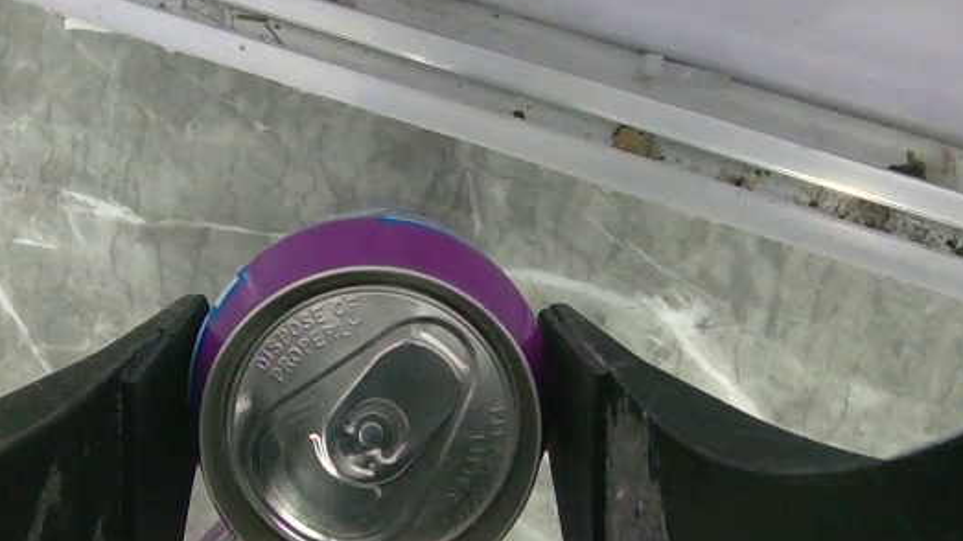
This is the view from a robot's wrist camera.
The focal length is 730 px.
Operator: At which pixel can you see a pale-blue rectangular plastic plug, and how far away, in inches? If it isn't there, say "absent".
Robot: absent
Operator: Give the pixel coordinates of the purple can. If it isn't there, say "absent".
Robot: column 369, row 429
